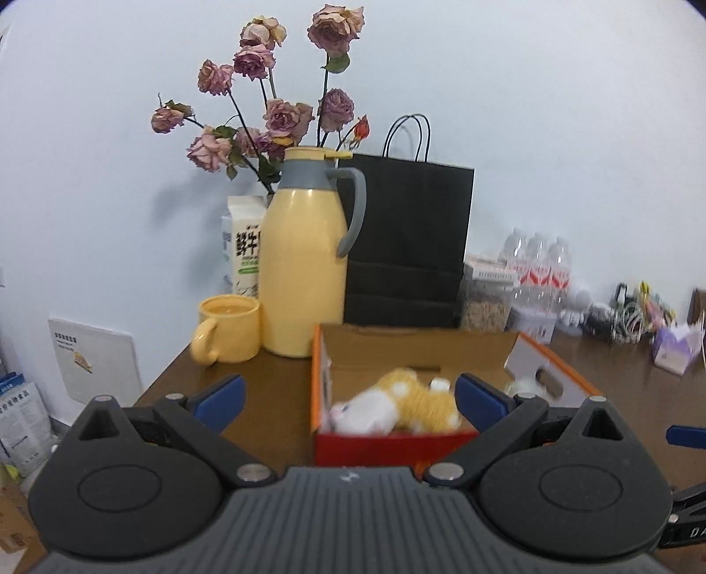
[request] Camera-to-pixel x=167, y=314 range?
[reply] Along the camera's viewing axis, pixel x=167, y=314 is 0.768 metres out.
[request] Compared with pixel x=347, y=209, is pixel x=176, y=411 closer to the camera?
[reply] yes
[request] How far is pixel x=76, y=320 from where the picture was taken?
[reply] Pixel x=76, y=320 lies at roughly 0.783 metres from the camera.
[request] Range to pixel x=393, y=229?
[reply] Measured from the camera, pixel x=393, y=229 is 0.597 metres away.
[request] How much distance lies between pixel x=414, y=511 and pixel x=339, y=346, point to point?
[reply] The real-world distance between pixel x=414, y=511 and pixel x=339, y=346 is approximately 0.420 metres.
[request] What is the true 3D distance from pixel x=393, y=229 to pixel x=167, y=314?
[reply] Pixel x=393, y=229 and pixel x=167, y=314 are 0.608 metres apart.
